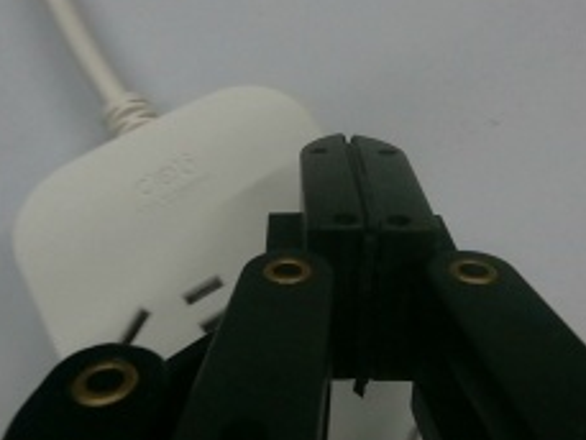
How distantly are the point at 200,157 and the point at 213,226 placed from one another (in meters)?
0.016

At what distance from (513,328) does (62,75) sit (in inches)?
5.77

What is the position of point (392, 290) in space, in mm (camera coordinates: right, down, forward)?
(15, 11, 84)

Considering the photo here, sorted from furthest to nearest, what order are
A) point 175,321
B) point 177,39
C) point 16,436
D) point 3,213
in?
point 177,39
point 3,213
point 175,321
point 16,436

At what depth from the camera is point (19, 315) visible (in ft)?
0.447

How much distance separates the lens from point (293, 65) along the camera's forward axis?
0.166 meters

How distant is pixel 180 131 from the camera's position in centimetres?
12.1

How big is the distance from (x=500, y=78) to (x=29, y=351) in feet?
0.486

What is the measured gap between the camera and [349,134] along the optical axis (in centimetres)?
15.7

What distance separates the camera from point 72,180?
11.6cm

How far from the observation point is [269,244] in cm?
9.2

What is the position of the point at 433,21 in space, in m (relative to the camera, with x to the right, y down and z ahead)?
(0.044, -0.063, 0.173)

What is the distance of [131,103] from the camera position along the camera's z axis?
13.5cm

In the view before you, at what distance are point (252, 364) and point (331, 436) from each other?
1.71 inches

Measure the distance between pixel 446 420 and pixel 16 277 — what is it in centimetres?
11.2

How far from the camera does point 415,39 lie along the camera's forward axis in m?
0.170

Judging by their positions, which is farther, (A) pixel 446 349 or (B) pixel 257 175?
(B) pixel 257 175

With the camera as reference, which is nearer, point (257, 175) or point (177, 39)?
point (257, 175)

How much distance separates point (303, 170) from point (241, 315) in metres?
0.036

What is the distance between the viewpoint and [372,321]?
0.278 feet

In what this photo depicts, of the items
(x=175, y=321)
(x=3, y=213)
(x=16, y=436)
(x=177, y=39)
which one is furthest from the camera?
(x=177, y=39)

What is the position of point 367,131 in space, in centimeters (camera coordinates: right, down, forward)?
(2.1, -2.5, 15.7)

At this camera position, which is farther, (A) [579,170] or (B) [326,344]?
(A) [579,170]
